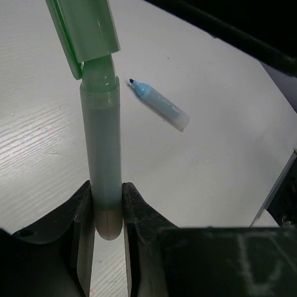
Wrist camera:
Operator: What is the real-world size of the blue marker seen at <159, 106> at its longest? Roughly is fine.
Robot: 105 millimetres
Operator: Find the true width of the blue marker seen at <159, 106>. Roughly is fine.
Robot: 22 millimetres
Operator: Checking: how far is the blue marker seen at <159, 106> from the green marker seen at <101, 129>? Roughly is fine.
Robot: 271 millimetres
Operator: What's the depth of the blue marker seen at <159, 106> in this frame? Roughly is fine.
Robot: 352 millimetres
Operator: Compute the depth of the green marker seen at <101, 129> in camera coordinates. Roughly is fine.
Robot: 96 millimetres
